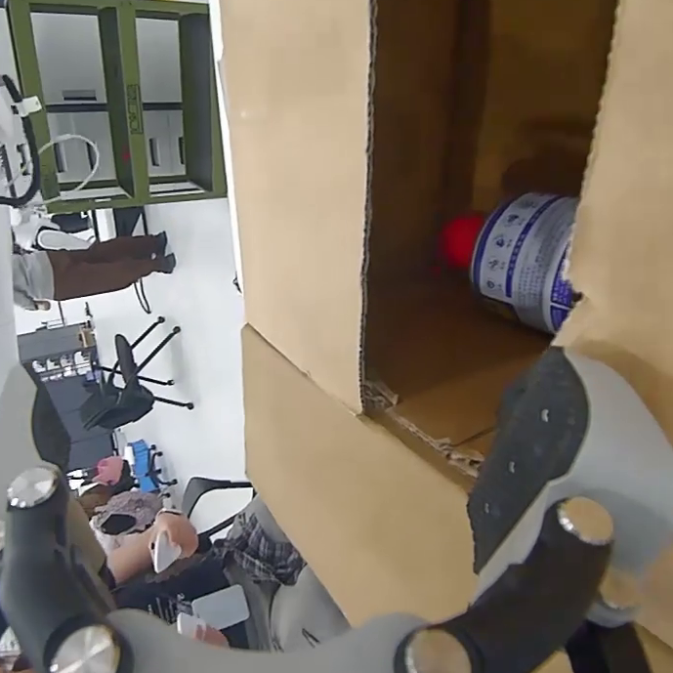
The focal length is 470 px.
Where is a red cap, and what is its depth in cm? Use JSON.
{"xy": [462, 239], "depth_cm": 25.4}
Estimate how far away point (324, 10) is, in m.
0.14
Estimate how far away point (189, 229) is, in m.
2.67
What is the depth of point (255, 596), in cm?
98.4
